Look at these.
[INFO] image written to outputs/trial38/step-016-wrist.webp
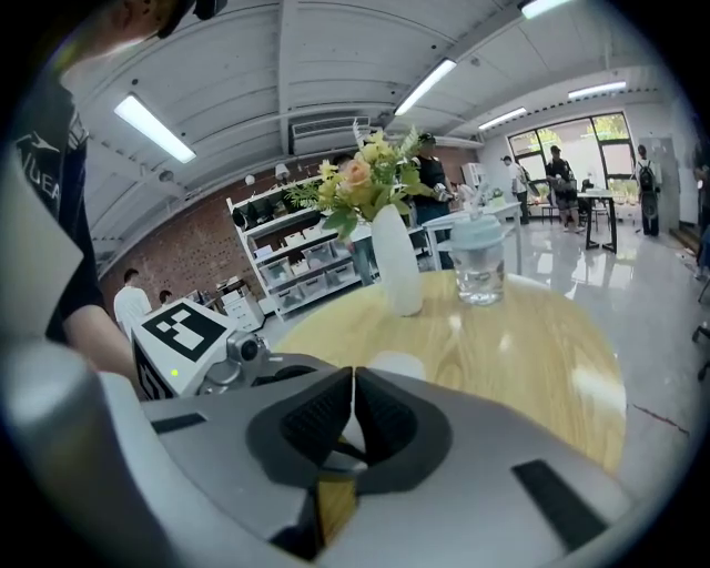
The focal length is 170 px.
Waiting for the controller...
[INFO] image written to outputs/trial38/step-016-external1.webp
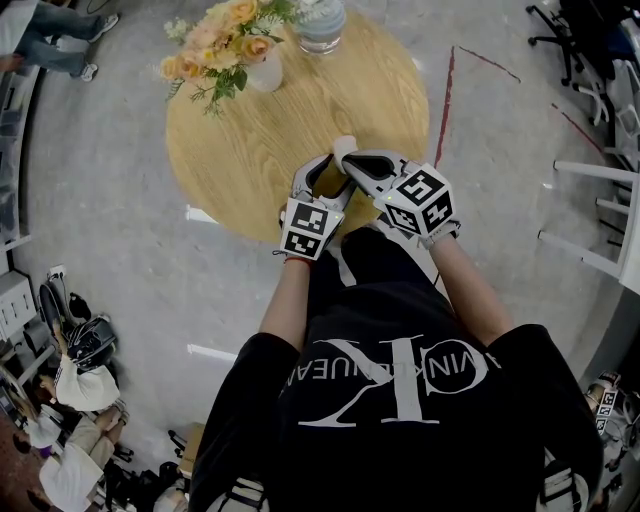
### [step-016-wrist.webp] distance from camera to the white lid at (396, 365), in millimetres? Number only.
217

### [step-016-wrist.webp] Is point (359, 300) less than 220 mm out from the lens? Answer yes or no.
No.

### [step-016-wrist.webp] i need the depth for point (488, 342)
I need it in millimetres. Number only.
189

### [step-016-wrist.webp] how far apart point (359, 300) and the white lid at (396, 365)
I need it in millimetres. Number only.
261

